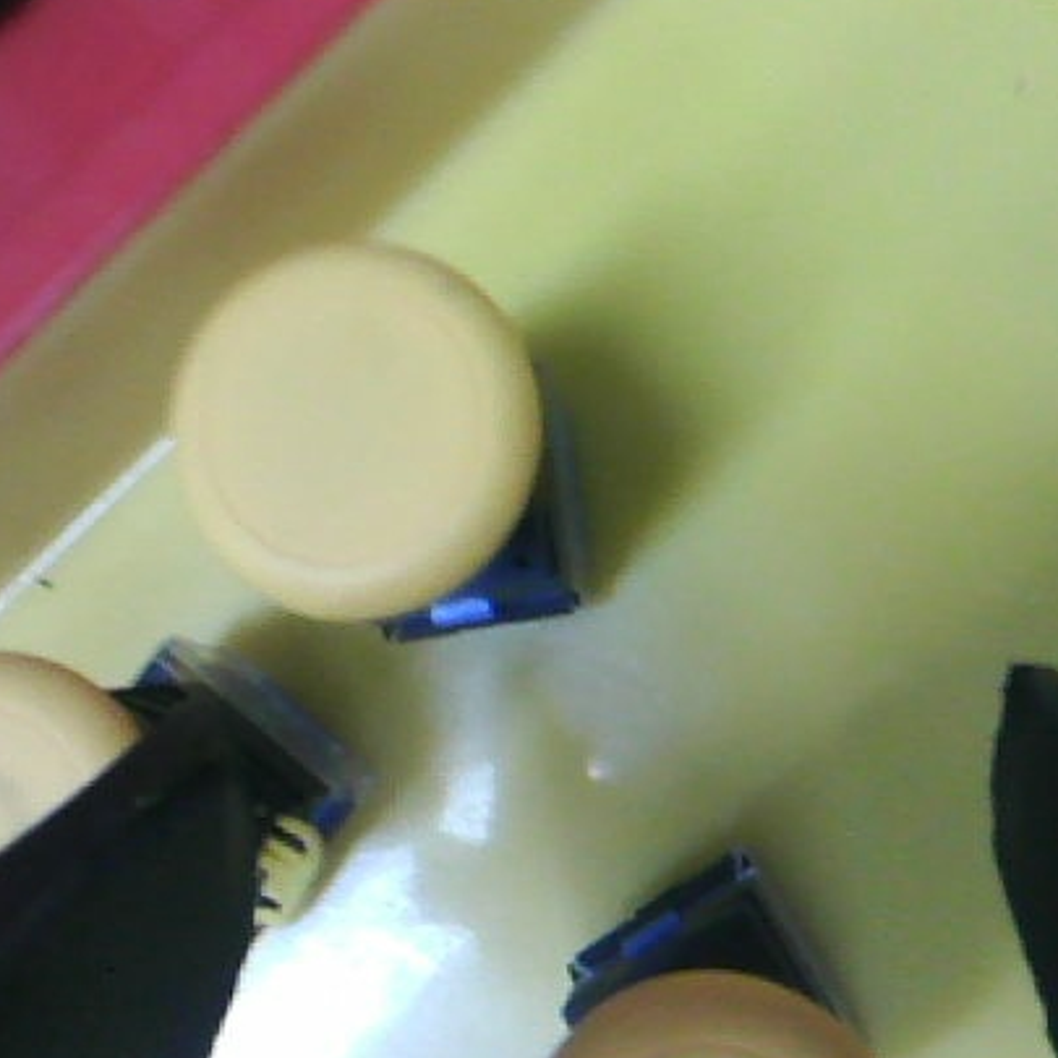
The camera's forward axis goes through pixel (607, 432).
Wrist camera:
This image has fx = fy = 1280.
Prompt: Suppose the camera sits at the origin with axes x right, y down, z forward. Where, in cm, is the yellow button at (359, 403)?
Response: [-2.5, -0.3, 12.9]

